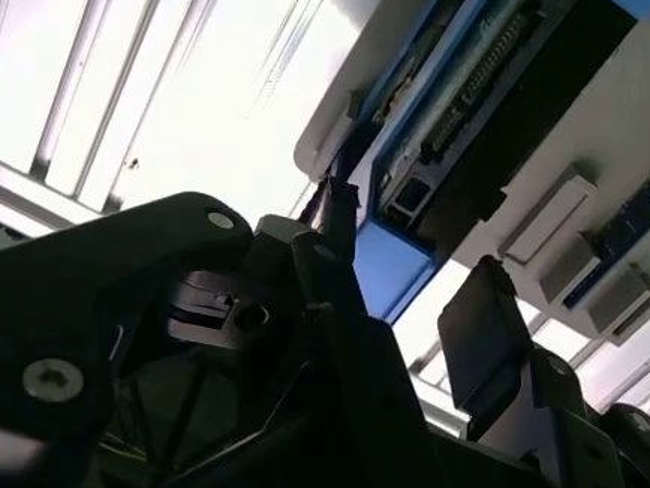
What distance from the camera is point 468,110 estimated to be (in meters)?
0.133

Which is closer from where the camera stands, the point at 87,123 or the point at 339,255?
the point at 339,255

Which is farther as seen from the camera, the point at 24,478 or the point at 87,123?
the point at 87,123

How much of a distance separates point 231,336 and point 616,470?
2.71 inches

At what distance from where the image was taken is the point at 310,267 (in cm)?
11.0

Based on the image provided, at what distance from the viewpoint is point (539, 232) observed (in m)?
0.296

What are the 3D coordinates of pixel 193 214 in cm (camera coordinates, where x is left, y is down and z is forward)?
(2.3, -0.5, 10.9)

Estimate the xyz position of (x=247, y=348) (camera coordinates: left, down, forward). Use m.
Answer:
(0.014, 0.019, 0.111)

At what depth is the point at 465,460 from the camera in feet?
0.281

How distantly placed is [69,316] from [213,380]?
4.606ft

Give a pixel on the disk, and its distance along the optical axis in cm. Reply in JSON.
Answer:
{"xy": [521, 65], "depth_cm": 12.6}

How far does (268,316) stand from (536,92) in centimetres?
7.5

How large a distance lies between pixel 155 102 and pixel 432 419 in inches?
10.02

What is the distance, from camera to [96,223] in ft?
0.315

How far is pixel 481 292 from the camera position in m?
0.147

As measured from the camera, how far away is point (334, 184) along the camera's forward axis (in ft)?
0.499

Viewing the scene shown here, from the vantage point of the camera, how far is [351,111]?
27.6 cm

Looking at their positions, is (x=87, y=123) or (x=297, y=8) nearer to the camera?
(x=297, y=8)
